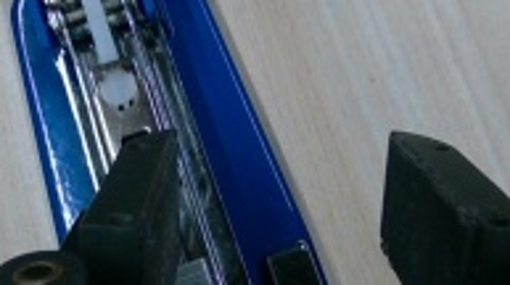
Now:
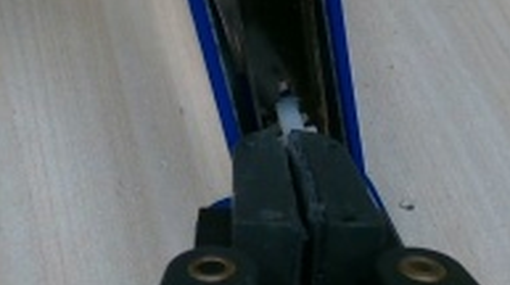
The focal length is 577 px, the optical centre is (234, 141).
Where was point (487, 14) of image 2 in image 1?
out of view
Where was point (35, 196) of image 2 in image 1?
out of view
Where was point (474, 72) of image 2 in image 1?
out of view
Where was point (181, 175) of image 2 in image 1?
out of view
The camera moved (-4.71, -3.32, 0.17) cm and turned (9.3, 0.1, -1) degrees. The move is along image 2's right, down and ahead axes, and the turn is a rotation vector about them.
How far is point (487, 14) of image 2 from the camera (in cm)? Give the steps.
Same point in image 1: out of view, so can't triangulate
Estimated depth: about 17.8 cm
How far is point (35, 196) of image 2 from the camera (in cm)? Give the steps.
Same point in image 1: out of view, so can't triangulate
Estimated depth: about 16.1 cm
